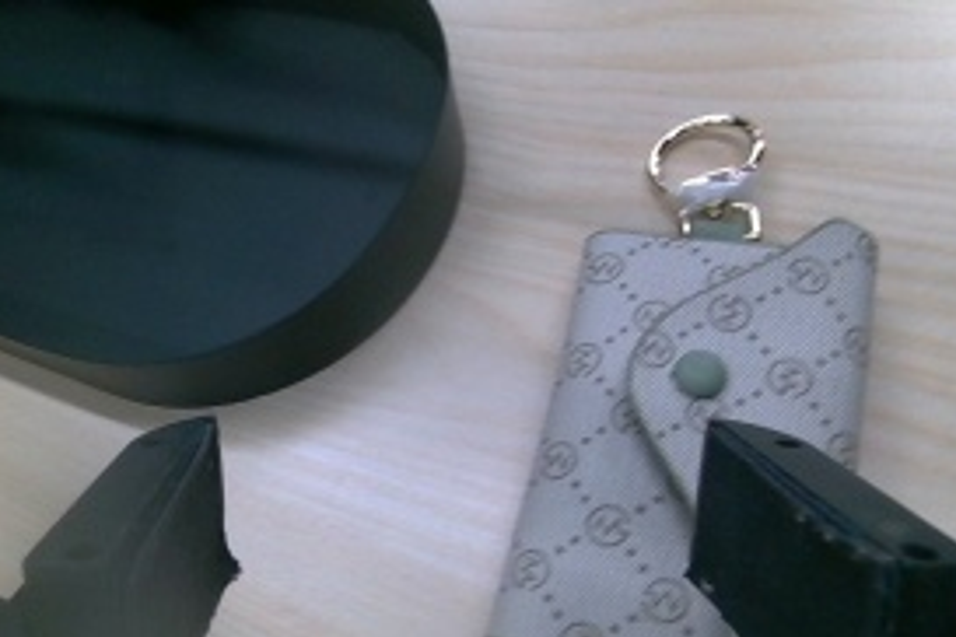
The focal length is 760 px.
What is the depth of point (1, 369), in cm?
23.9
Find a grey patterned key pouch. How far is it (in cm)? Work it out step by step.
Pixel: (719, 323)
Edges: (562, 370), (853, 445)
Size in pixels = √((853 − 562)² + (445 − 370)²) = 301 px
Actual size ≈ 5.9 cm
Depth = focal length × actual size ÷ size in pixels = 760 × 5.9 ÷ 301 = 14.9 cm
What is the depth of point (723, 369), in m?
0.15
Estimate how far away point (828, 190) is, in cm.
19.3
